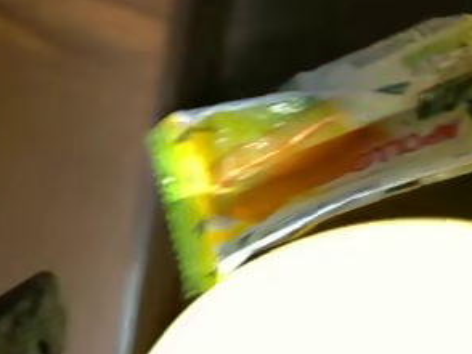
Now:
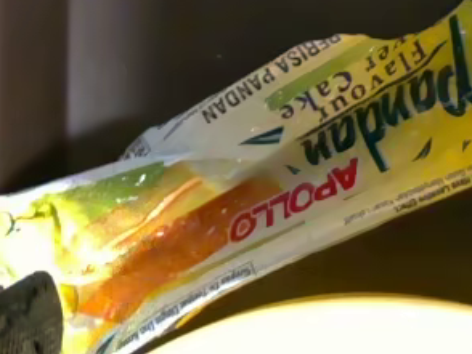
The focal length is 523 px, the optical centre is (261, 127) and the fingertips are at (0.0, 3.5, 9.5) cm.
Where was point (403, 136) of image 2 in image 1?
out of view
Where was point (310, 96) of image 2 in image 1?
[435, 60]
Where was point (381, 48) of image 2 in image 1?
out of view
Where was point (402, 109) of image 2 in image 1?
out of view
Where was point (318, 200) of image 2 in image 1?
[424, 146]
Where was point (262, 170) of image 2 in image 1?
[385, 116]
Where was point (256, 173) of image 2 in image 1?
[379, 118]
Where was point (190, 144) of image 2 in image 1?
[336, 85]
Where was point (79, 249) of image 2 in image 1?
[229, 162]
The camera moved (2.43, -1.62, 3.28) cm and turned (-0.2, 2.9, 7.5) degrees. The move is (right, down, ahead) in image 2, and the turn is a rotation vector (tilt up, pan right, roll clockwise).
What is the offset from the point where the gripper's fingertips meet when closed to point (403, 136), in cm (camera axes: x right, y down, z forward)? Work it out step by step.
In image 1: out of view, so can't triangulate
Depth by eye: about 10.5 cm
Right of the camera = (x - centre x) * depth / focal length = (403 - 261) * 10.5 / 523 = 2.9 cm
Down from the camera = (y - centre y) * depth / focal length = (136 - 127) * 10.5 / 523 = 0.2 cm
From the fingertips = (right, down, depth) - fingertips = (2.9, 0.2, 10.5) - (0.0, 3.5, 9.5) = (2.9, -3.3, 1.0) cm
Between the fingers? no
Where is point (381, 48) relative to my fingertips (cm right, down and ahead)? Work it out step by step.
In image 1: out of view, so can't triangulate
Depth by eye: about 10.6 cm
Right of the camera = (x - centre x) * depth / focal length = (381 - 261) * 10.6 / 523 = 2.4 cm
Down from the camera = (y - centre y) * depth / focal length = (48 - 127) * 10.6 / 523 = -1.6 cm
From the fingertips = (right, down, depth) - fingertips = (2.4, -1.6, 10.6) - (0.0, 3.5, 9.5) = (2.4, -5.1, 1.1) cm
Between the fingers? no
